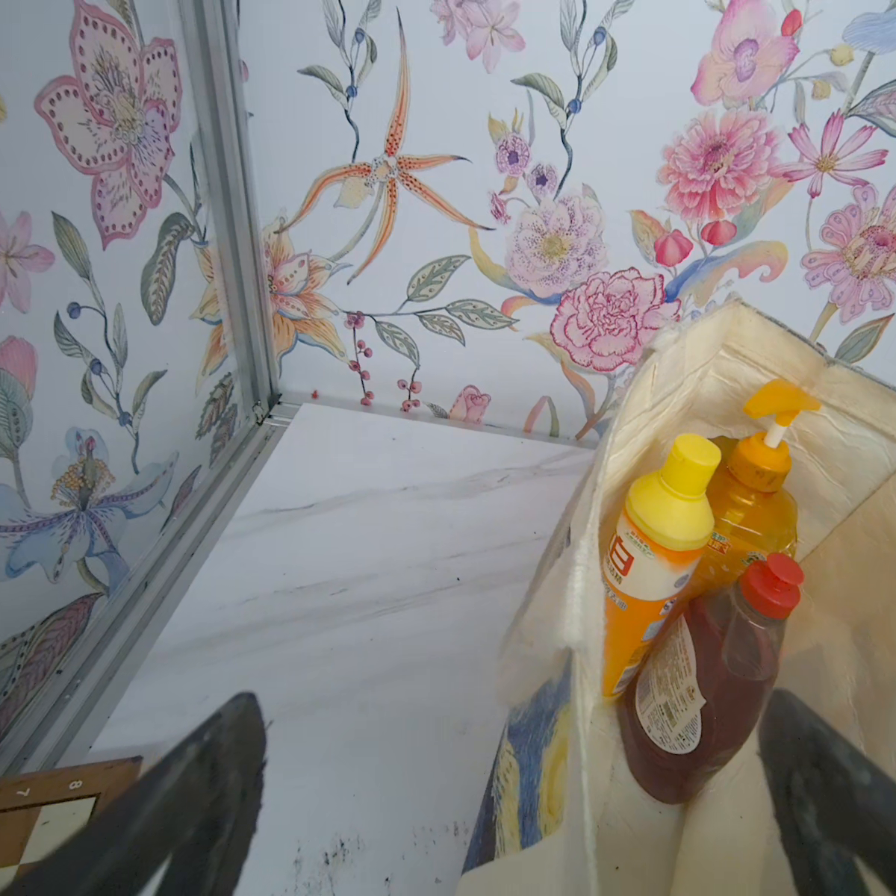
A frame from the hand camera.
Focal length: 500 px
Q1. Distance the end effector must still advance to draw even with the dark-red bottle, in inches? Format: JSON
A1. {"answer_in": 5.9}

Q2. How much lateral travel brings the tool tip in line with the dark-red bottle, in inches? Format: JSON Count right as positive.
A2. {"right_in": 4.3}

